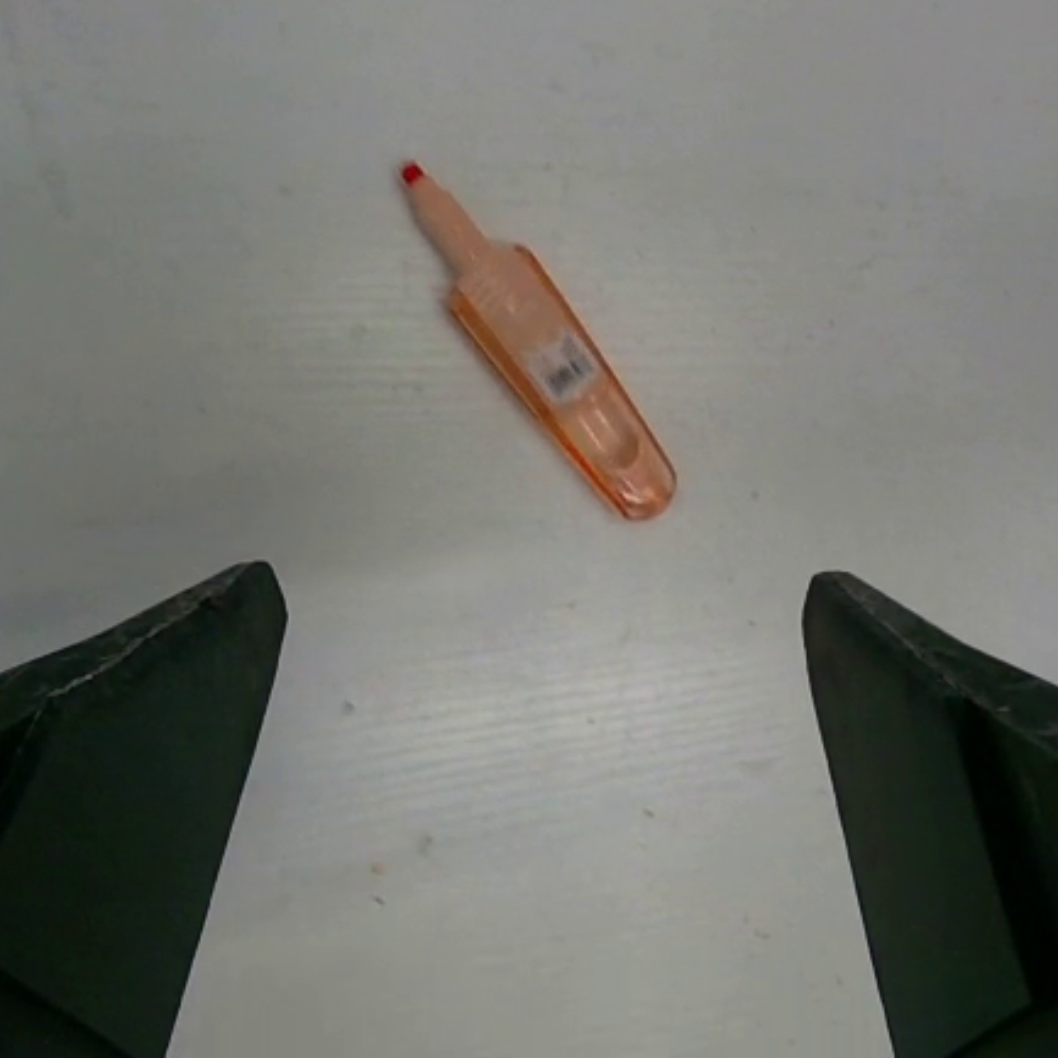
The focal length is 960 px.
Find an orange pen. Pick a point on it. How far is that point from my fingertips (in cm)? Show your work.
Where the fingertips would meet: at (537, 588), depth ≈ 14.9 cm
Orange pen: at (507, 301), depth ≈ 25.4 cm
Ahead = object depth - fingertip depth = 25.4 - 14.9 = 10.5 cm
Right of the fingertips ≈ -1.2 cm
Down from the fingertips ≈ -6.4 cm
Total distance = sqrt(ahead^2 + right^2 + down^2) = sqrt(10.5^2 + (-1.2)^2 + (-6.4)^2) = 12.4 cm
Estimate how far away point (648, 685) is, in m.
0.282
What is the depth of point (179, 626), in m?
0.115
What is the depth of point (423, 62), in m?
0.258
